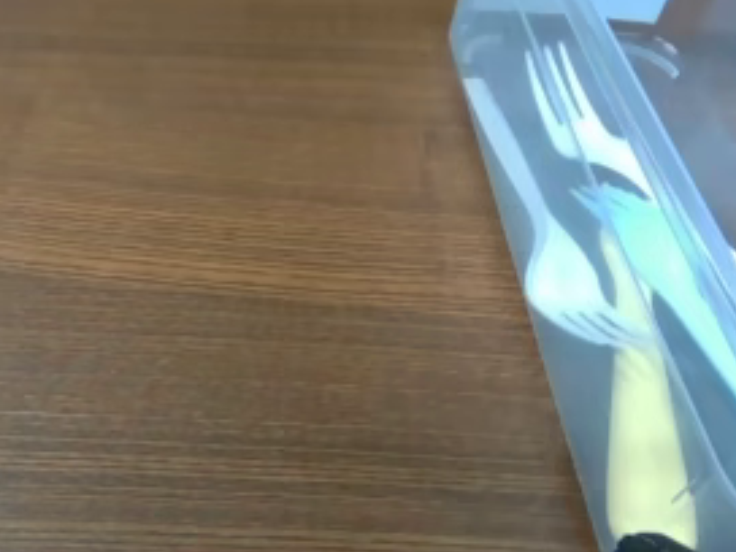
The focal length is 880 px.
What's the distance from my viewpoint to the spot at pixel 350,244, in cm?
32.6 cm

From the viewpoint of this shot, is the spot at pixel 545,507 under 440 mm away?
Yes

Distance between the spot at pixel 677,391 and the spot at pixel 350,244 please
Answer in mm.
141 mm

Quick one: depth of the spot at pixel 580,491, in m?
0.275 m

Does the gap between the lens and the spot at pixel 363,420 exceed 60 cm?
No

